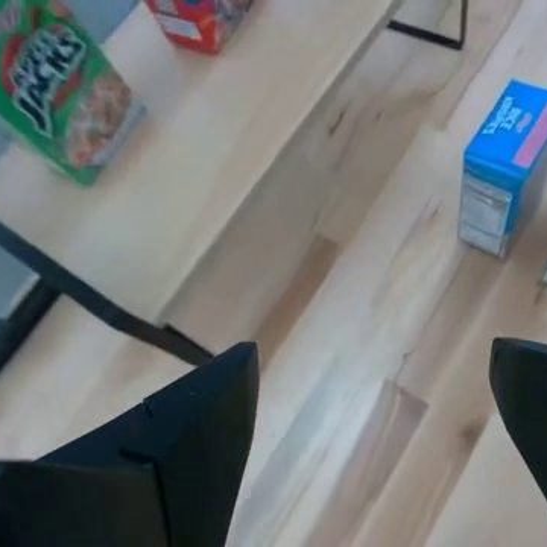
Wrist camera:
(1) Toward which side of the frame must the red box at <196, 28> be moved to get to the green box at <11, 47>? Say left or right.
Solution: left
(2) Does a forward translation of 0.4 metres carry the gripper's fingertips past the point level with the red box at <196, 28>? Reply YES or NO.
Solution: YES
